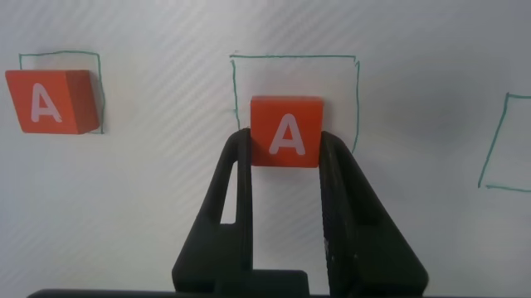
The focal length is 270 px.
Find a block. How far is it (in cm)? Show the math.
Location: (52, 95)
Opposite edges: (52, 70), (52, 132)
Size in the image = 132 - 70 = 62 px
Physical size: about 2.9 cm
Depth = focal length * physical size / size in the image = 270 * 2.9 / 62 = 12.6 cm
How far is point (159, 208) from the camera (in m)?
0.154
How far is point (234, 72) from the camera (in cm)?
12.6
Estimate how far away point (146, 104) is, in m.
0.135
